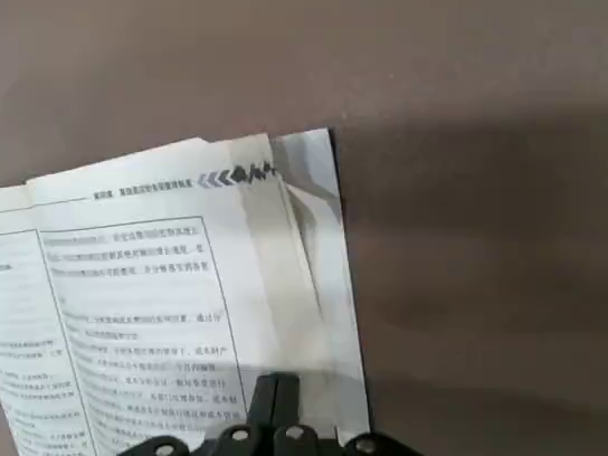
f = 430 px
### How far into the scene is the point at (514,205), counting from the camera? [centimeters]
10.7 cm from the camera.

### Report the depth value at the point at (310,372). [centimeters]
Roughly 14.8 cm.

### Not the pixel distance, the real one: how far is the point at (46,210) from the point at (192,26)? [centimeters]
10.7 cm or so.

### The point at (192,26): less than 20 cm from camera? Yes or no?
Yes.

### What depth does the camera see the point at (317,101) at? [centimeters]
13.5 cm, roughly.

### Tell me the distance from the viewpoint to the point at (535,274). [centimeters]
Depth: 10.7 cm.

